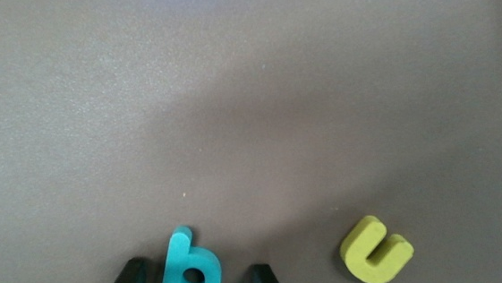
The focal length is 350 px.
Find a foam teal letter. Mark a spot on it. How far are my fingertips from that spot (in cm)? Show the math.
Where the fingertips would meet: pixel (201, 279), depth ≈ 16.4 cm
Foam teal letter: pixel (182, 257), depth ≈ 14.5 cm
Forward = object depth - fingertip depth = 14.5 - 16.4 = -1.9 cm
Right of the fingertips ≈ -0.6 cm
Down from the fingertips ≈ -1.6 cm
Distance = sqrt(forward^2 + right^2 + down^2) = sqrt((-1.9)^2 + (-0.6)^2 + (-1.6)^2) = 2.6 cm
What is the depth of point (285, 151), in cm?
14.4
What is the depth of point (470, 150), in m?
0.140
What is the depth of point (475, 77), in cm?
13.6
